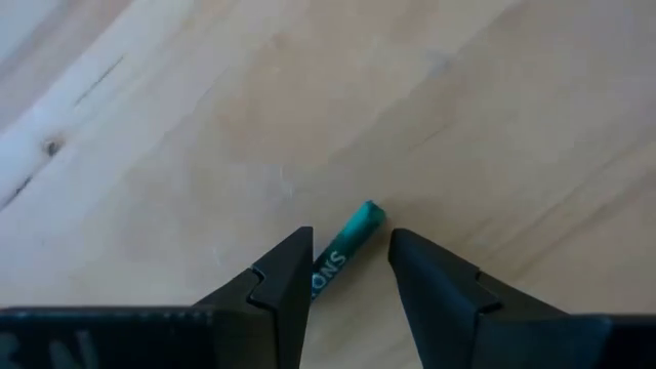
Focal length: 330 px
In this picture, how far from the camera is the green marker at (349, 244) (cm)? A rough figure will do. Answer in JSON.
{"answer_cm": 10}
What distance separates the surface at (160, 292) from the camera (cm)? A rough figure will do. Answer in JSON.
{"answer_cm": 11}
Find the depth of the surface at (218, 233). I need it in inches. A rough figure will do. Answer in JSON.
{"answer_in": 4}
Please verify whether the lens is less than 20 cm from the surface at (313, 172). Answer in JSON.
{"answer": true}
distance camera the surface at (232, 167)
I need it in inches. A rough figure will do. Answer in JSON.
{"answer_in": 4}
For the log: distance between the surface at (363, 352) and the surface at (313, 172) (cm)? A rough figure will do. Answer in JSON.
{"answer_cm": 6}
